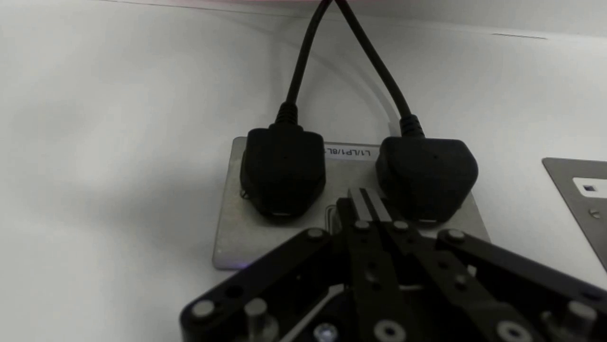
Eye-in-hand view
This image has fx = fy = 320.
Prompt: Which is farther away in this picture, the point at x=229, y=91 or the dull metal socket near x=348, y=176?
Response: The point at x=229, y=91

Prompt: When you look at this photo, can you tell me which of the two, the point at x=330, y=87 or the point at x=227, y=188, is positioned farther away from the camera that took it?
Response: The point at x=330, y=87

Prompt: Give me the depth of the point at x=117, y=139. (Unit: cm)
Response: 20.0 cm

